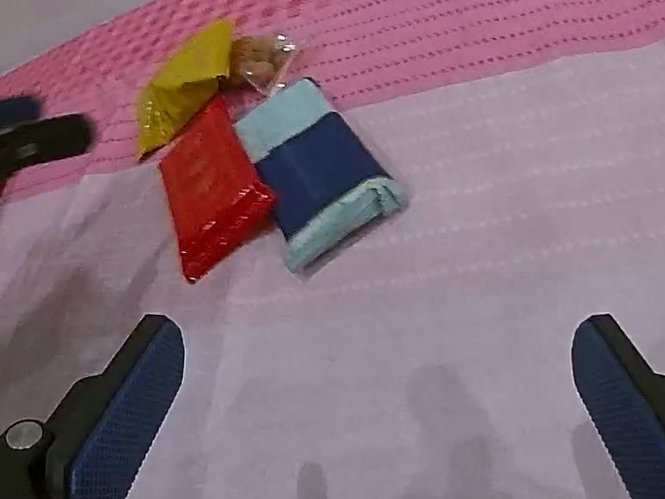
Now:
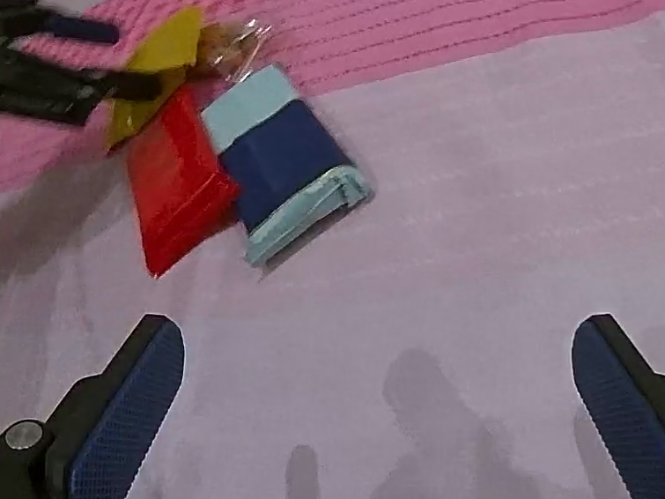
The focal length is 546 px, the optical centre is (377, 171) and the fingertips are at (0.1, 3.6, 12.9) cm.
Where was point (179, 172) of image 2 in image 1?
[215, 180]
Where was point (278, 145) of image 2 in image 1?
[315, 155]
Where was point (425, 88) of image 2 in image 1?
[456, 103]
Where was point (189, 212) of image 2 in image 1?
[227, 220]
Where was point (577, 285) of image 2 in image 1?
[599, 294]
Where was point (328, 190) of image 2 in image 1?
[366, 200]
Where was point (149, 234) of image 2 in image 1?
[185, 241]
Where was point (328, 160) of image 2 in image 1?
[364, 171]
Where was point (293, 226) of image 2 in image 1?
[330, 234]
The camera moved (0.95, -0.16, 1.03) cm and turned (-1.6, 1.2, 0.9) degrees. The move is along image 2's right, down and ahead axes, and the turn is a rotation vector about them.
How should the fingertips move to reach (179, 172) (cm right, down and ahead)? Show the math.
Match in image 1: (215, 180)
Lens distortion: too large to triangulate
Depth by eye ≈ 25.5 cm
Right of the camera ≈ -9.7 cm
Down from the camera ≈ 0.0 cm
Offset = (right, down, depth) − fingertips = (-9.7, 0.0, 25.5) − (0.1, 3.6, 12.9) = (-9.8, -3.6, 12.6) cm
If I closed now, would that point be between the fingertips? no
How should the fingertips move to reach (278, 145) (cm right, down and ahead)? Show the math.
Match in image 1: (315, 155)
Lens distortion: small
Without the rotation = (315, 155) rotated by (1.6, -1.2, -0.9) degrees = (303, 141)
Parallax in x = 303 − 278 = 25 px
Pixels from centre = 303 − 377 = -74 px
Depth = (focal length × move right − pixels from centre × move ahead) / parallax = (546 × 0.95 − (-74) × 1.03) / 25 = (518.7 − (-76.22)) / 25 = 594.92 / 25 = 23.8 cm
Right of the camera = (x − centre x) × depth / focal length = (278 − 377) × 23.8 / 546 = -4.3 cm
Down from the camera = (y − centre y) × depth / focal length = (145 − 171) × 23.8 / 546 = -1.1 cm
Offset = (right, down, depth) − fingertips = (-4.3, -1.1, 23.8) − (0.1, 3.6, 12.9) = (-4.4, -4.7, 10.9) cm
If I closed now, would that point be between the fingertips? no
